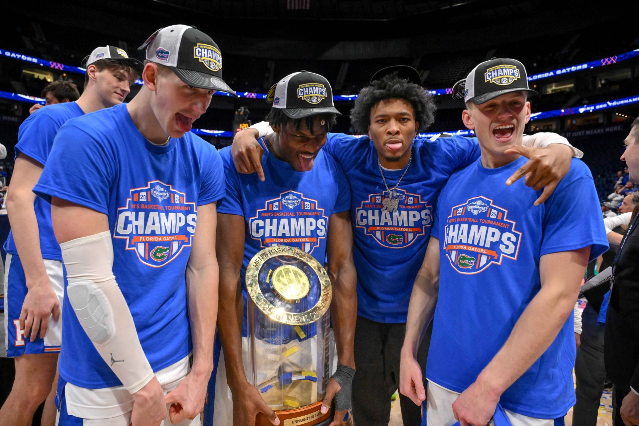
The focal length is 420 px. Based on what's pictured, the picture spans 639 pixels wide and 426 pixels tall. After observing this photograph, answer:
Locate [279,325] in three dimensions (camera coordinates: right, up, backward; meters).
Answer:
(-0.15, -0.43, -1.58)

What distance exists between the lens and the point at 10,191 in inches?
73.2

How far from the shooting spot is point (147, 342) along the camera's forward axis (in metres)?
1.38

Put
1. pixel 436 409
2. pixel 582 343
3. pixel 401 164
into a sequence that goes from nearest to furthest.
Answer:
pixel 436 409 → pixel 401 164 → pixel 582 343

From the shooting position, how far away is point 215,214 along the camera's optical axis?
5.24 ft

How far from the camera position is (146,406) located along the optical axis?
1.27 metres

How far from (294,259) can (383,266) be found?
65 centimetres

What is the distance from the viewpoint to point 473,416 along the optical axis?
56.3 inches

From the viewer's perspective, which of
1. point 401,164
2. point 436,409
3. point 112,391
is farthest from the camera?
point 401,164

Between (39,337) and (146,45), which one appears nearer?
(146,45)

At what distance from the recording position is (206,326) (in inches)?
59.7

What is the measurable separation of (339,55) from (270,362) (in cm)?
2067

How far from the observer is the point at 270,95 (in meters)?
2.10

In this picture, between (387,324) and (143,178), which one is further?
(387,324)

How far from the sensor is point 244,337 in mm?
1860

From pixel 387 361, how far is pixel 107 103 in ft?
6.76

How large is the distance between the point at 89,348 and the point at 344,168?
1.40m

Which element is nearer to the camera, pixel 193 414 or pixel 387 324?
pixel 193 414

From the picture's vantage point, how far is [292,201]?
1864 mm

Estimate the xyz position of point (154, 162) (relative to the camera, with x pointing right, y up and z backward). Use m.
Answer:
(-0.54, 0.17, -1.37)

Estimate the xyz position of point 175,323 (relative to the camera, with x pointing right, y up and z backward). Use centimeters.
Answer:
(-50, -39, -146)

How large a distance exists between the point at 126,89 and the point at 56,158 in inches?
52.7

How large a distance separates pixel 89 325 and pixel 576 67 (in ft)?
63.4
